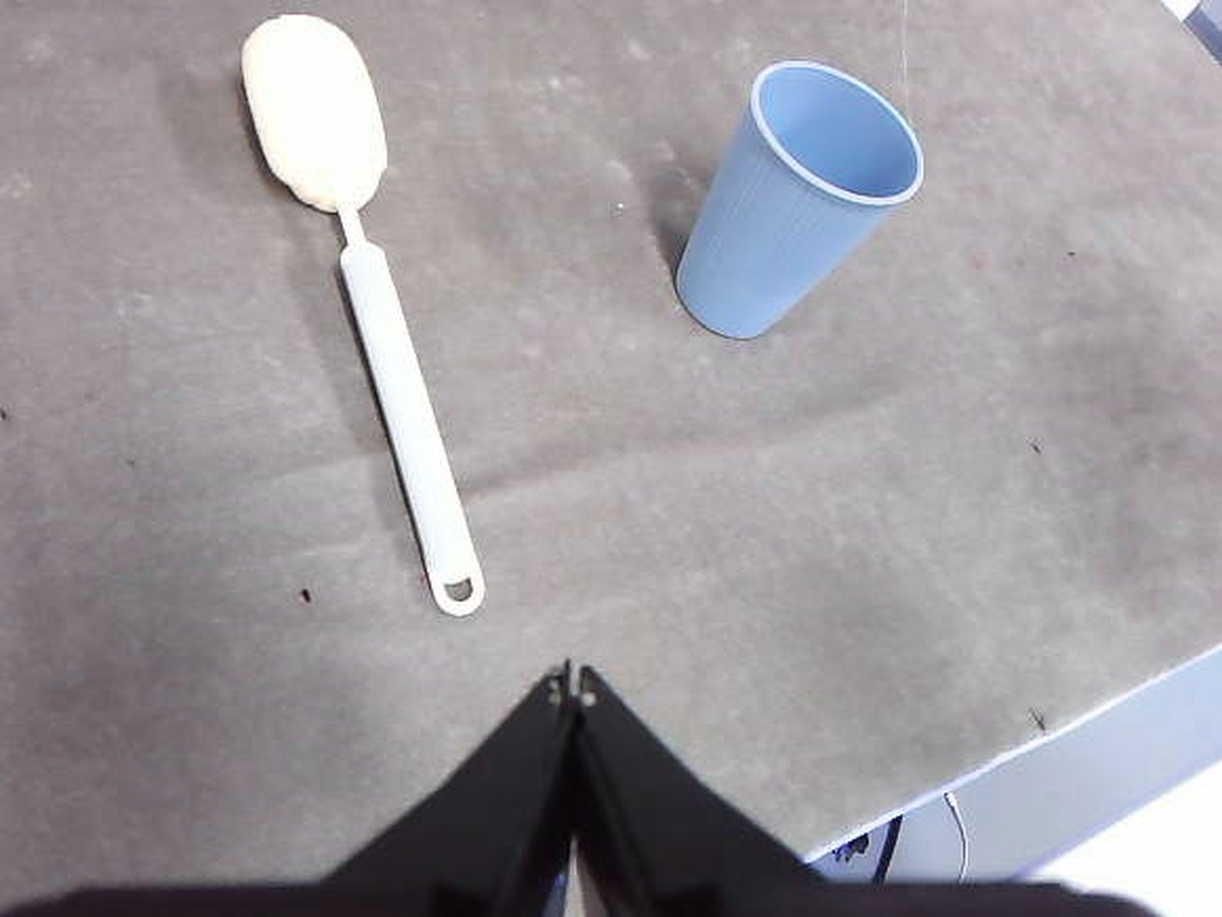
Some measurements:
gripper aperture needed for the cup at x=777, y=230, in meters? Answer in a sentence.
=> The width across the cup at x=777, y=230 works out to 0.068 meters.
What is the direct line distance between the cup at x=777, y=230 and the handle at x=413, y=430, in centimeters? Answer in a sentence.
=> The estimated distance from the handle at x=413, y=430 to the cup at x=777, y=230 is 17.8 centimeters.
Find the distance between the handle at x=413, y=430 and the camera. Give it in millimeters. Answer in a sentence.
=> Relative to the camera, the handle at x=413, y=430 sits at a depth of 370 millimeters.
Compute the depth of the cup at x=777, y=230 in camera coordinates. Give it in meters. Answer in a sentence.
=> Looking through the camera, the cup at x=777, y=230 is about 0.409 meters away.
